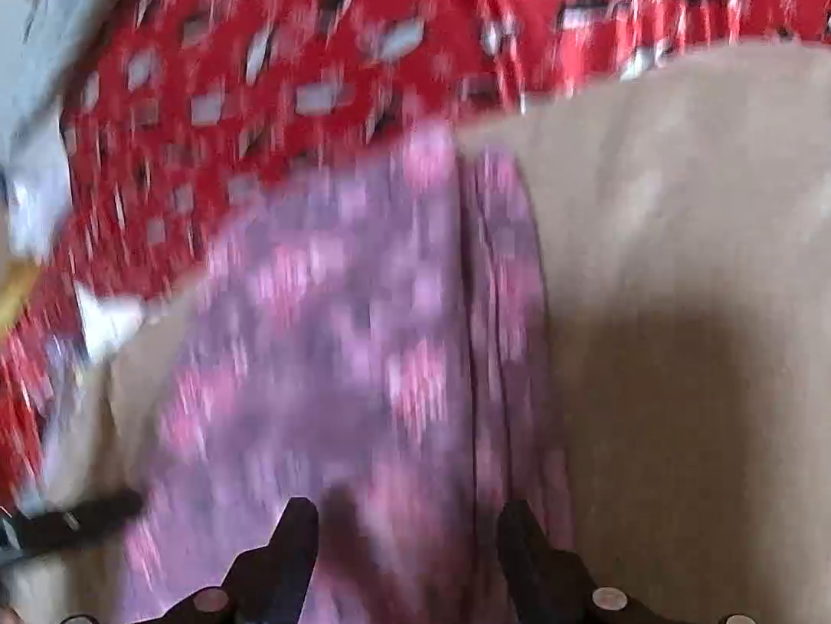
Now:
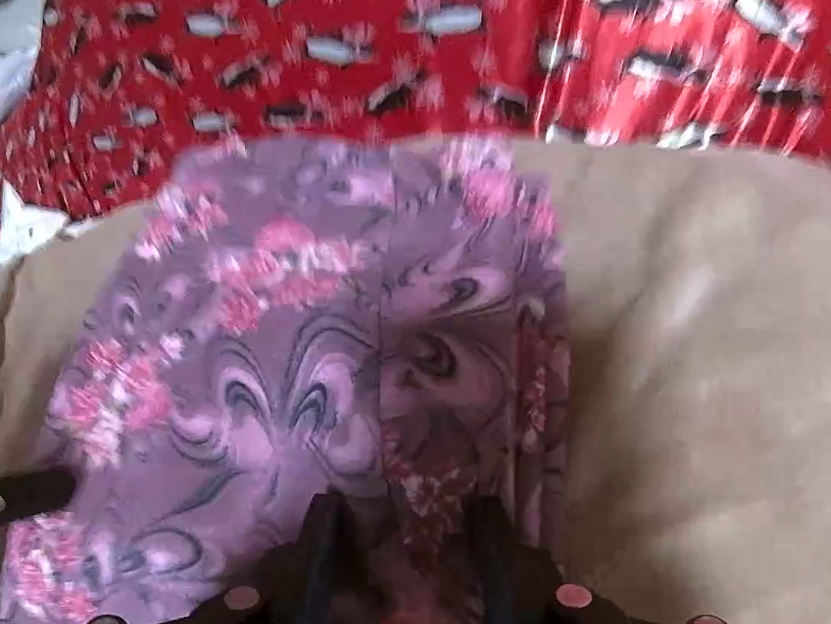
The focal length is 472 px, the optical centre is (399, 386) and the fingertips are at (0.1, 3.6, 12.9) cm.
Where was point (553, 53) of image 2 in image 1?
[492, 38]
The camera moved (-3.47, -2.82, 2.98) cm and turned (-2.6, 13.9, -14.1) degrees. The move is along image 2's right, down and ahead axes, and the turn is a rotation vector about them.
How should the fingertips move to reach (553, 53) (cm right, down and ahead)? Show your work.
In image 1: (492, 38)
Lens distortion: too large to triangulate
Depth by eye ~ 22.0 cm
Right of the camera ~ 9.2 cm
Down from the camera ~ -20.0 cm
From the fingertips = (right, down, depth) - fingertips = (9.2, -20.0, 22.0) - (0.1, 3.6, 12.9) = (9.1, -23.6, 9.1) cm
Between the fingers? no
